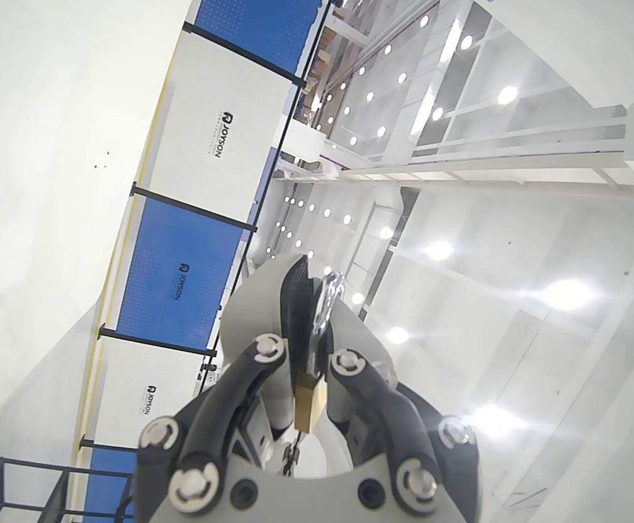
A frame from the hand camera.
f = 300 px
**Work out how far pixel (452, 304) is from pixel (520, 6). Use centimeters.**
Roughly 584 centimeters.

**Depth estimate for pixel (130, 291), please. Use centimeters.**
Roughly 303 centimeters.

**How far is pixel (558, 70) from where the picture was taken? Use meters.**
Roughly 2.79 meters.

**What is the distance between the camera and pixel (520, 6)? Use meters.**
Roughly 2.45 meters.

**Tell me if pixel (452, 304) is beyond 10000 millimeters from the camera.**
No.

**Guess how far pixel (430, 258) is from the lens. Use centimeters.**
Roughly 795 centimeters.

